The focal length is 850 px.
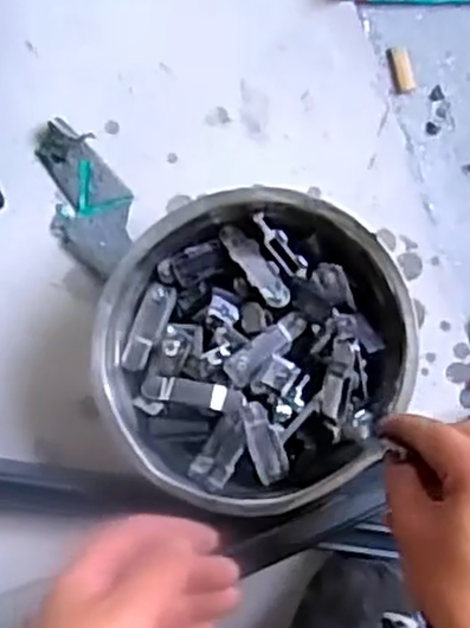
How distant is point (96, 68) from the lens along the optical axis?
52.9 centimetres

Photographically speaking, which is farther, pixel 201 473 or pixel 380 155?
pixel 380 155

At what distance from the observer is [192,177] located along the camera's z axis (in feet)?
1.76

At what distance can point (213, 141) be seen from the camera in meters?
0.54

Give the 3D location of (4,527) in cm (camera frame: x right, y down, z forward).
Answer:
(-14.0, 13.0, 52.8)

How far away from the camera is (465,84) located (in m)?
0.55

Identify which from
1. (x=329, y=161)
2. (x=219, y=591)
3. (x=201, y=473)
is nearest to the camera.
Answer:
(x=219, y=591)

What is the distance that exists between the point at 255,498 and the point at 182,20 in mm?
296

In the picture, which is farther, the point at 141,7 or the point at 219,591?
the point at 141,7

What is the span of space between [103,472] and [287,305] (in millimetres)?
154

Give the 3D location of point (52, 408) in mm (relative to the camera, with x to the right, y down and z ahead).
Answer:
(-111, 57, 526)

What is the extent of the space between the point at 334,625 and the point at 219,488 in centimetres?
11.4

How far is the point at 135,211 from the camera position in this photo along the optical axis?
531 mm

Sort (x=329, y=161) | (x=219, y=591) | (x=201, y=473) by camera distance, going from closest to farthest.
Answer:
(x=219, y=591)
(x=201, y=473)
(x=329, y=161)

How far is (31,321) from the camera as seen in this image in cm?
52.7

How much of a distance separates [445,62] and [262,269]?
19.3 cm

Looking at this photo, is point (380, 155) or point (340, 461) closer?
point (340, 461)

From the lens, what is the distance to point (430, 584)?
1.250 ft

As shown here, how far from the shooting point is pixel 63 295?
0.53 meters

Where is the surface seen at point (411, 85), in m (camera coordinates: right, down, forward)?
(0.115, -0.148, 0.546)

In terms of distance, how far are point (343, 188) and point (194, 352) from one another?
14.7cm

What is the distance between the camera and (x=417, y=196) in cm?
55.0

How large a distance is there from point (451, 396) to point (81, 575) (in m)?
0.28
